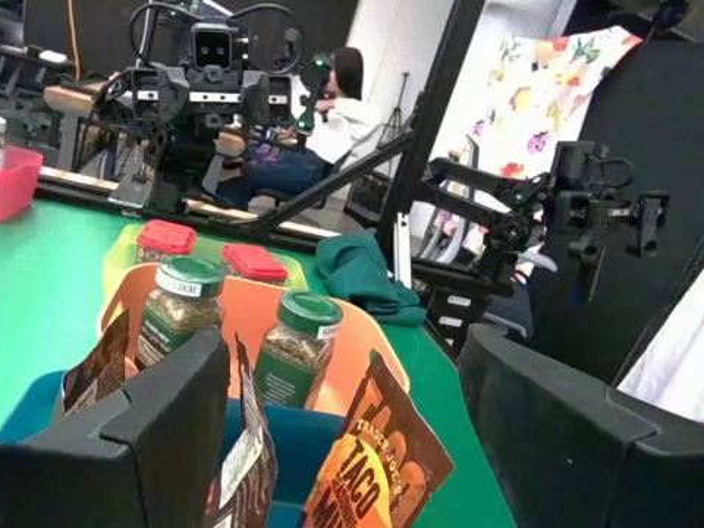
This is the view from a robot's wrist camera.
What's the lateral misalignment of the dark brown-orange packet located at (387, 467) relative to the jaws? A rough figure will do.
It comes to 3 cm to the right.
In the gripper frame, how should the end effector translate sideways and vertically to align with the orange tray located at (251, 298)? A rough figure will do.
You'd move 5 cm to the left and 11 cm down.
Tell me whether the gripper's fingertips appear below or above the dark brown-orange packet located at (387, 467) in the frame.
The gripper's fingertips appear above the dark brown-orange packet located at (387, 467) in the frame.
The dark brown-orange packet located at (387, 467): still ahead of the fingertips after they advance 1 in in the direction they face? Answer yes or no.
Yes.
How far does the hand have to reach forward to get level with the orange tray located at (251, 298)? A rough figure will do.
Estimated 29 cm.
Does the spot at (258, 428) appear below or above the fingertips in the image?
In the image, the spot at (258, 428) is below the fingertips.
